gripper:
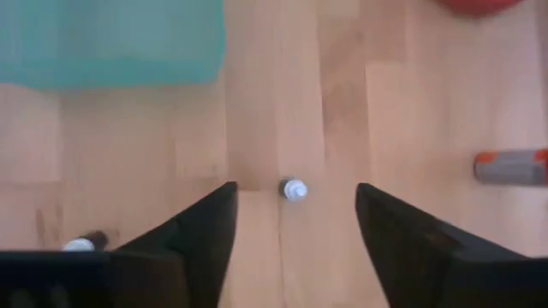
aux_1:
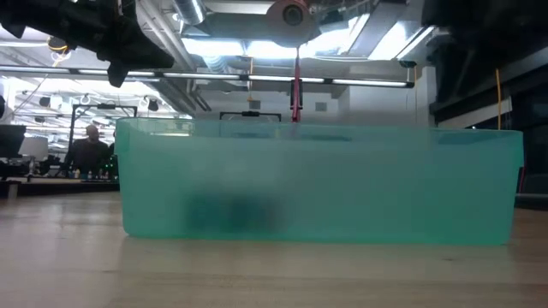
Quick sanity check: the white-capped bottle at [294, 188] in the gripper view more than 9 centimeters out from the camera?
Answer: Yes
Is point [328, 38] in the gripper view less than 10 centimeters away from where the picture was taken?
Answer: No
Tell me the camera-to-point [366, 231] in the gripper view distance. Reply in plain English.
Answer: Estimated at 9.5 centimeters.
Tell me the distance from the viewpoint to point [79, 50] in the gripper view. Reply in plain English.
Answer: Roughly 24.3 centimeters from the viewpoint.
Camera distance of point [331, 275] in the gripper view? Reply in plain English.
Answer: Maybe 26.3 centimeters.
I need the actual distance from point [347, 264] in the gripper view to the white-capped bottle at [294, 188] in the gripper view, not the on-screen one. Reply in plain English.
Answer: Somewhere around 10.0 centimeters.
